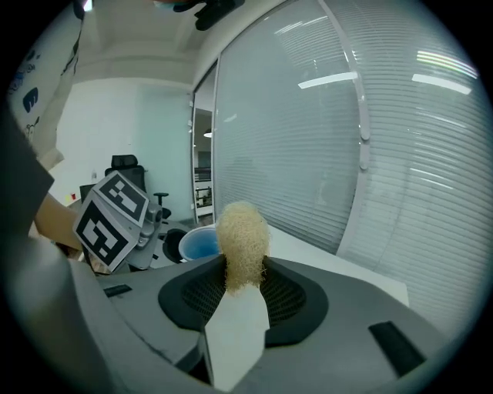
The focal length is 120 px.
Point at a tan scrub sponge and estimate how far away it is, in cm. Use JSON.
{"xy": [243, 247], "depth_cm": 9.6}
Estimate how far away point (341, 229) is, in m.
0.349
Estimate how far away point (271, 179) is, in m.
0.582
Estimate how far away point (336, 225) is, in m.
0.366
